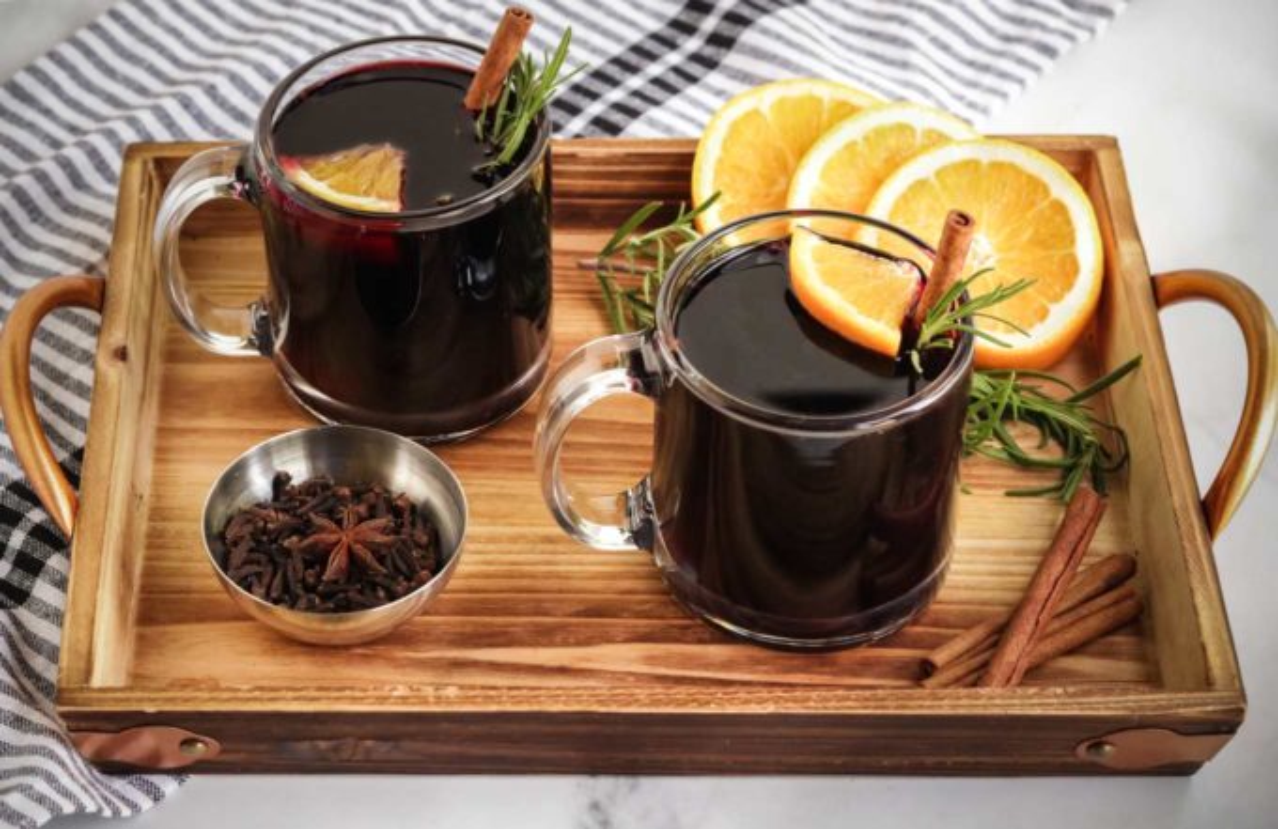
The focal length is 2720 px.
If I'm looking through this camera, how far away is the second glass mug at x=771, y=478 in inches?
about 26.9 inches
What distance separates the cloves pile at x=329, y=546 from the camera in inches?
about 28.9 inches
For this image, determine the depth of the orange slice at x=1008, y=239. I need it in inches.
about 31.6 inches
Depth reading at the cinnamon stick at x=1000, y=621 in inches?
about 29.2 inches
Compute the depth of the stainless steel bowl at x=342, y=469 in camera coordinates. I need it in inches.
about 30.1 inches
